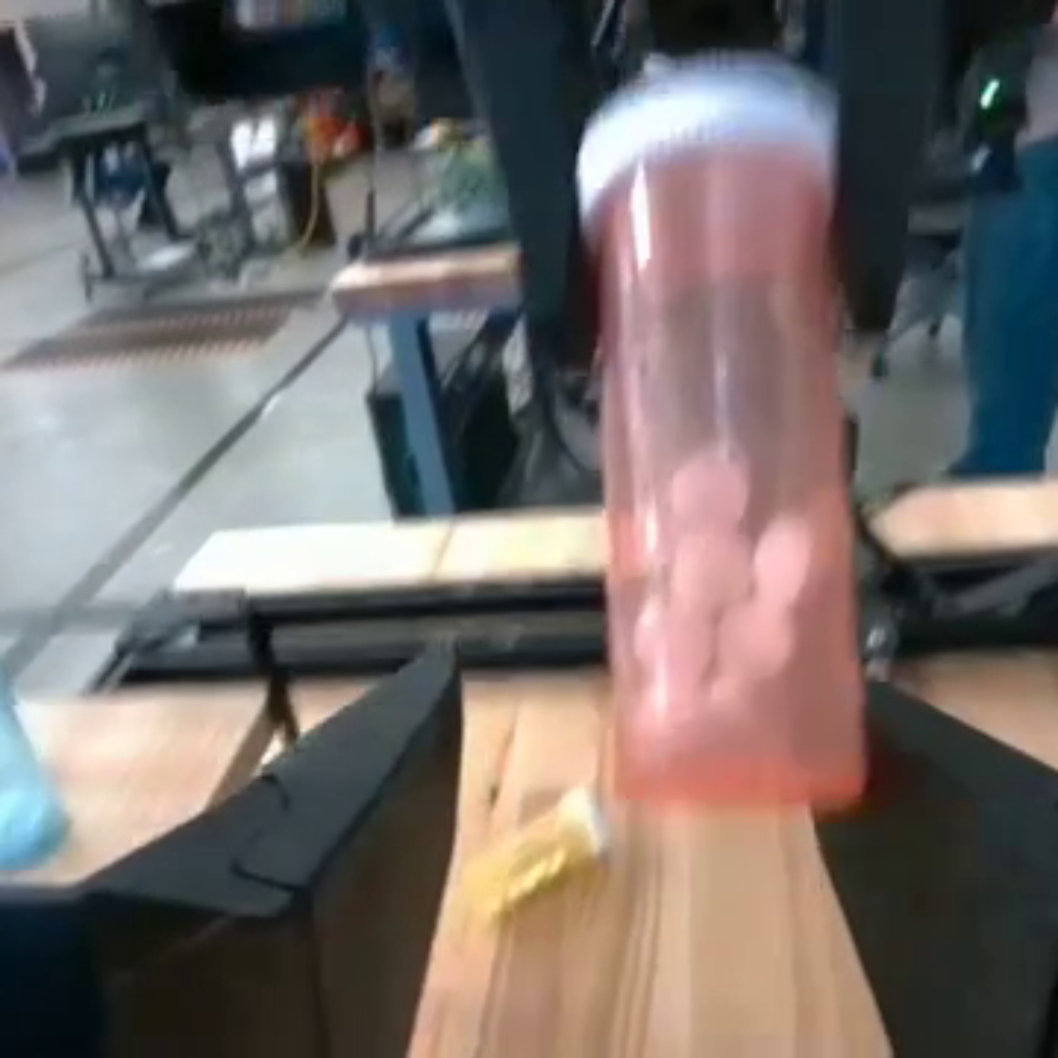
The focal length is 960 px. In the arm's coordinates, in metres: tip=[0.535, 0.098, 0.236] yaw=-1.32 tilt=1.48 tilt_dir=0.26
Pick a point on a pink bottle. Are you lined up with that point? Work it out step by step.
Pink bottle: at (730, 501)
Where the gripper would land if it went straight down: (649, 703)
Gap right in the picture: about 0.011 m
Gap up in the picture: about -0.001 m
Picture right, in the arm's axes = (cos(yaw), sin(yaw)) = (cos(-1.32), sin(-1.32)) = (0.248, -0.969)
Picture up, in the arm's axes = (-sin(yaw), cos(yaw)) = (0.969, 0.248)
Move = gap right * picture right + gap up * picture up = 0.011 * (0.248, -0.969) + (-0.001) * (0.969, 0.248) = (0.002, -0.011) m
Target = tip + move = (0.535, 0.098) + (0.002, -0.011) = (0.537, 0.087) m
Distance to move = sqrt(0.002^2 + (-0.011)^2) = 0.011 m
Lined up (within 0.02 m)? 0.011 < 0.02, so yes
